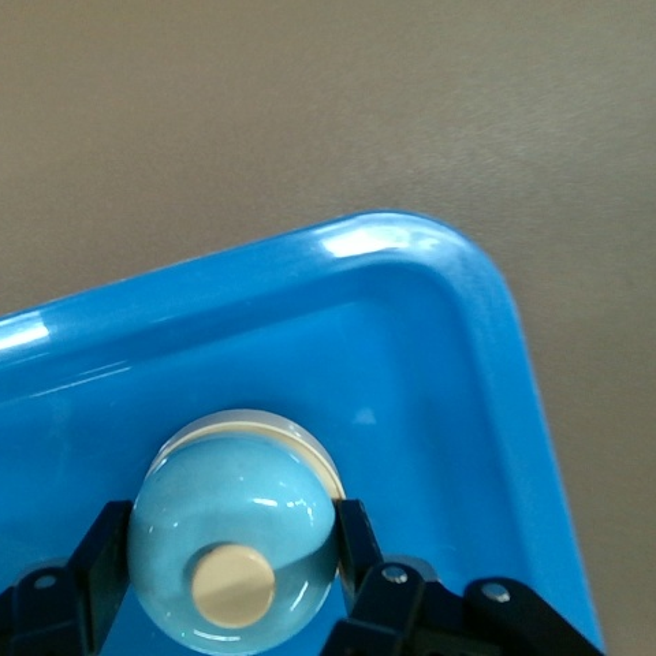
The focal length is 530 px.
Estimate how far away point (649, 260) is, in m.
0.171
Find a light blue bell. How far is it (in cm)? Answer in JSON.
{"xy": [231, 526], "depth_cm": 13.1}
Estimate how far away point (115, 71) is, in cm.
16.8
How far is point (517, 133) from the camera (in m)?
0.169
